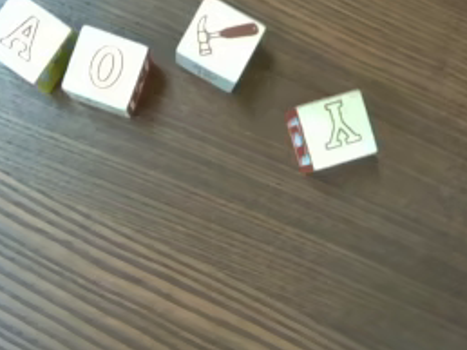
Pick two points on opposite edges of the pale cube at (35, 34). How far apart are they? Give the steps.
Real size ≈ 2.8 cm
Edges: (13, 69), (49, 15)
Size in pixels = √((49 - 13)² + (69 - 15)²) = 65 px
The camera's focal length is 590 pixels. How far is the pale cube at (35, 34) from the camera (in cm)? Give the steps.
Depth = focal length × real size / size in pixels = 590 × 2.8 / 65 = 25.4 cm
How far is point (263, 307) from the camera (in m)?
0.29
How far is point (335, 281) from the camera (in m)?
0.29
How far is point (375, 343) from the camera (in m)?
0.29
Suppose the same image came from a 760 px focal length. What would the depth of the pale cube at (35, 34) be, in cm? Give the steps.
Depth = focal length × real size / size in pixels = 760 × 2.8 / 65 = 32.7 cm
